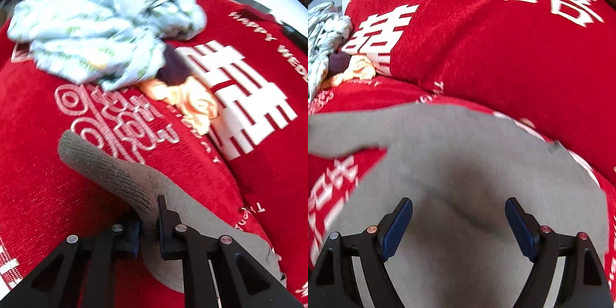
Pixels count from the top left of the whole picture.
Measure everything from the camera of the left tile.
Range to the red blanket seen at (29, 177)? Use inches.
4.1in.

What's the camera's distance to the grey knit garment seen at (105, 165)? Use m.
0.077m.

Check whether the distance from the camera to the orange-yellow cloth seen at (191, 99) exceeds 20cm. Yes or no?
Yes.

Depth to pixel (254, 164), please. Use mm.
312mm.

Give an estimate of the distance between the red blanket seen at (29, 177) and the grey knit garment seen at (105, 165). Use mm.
100mm.

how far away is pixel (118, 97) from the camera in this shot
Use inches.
9.4in.

